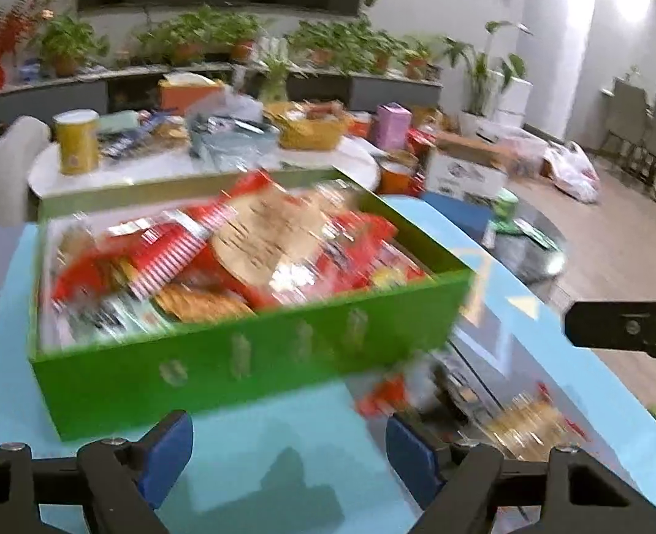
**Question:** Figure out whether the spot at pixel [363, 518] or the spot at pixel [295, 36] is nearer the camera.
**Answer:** The spot at pixel [363, 518].

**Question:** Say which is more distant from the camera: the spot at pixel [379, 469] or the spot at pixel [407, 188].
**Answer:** The spot at pixel [407, 188].

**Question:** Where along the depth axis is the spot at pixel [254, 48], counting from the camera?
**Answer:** 90.3 inches.

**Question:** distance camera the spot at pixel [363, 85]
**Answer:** 100.4 inches.

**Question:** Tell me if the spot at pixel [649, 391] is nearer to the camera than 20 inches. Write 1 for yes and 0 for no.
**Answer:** 0

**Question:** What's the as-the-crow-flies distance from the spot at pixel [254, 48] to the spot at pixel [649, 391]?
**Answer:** 93.9 inches.

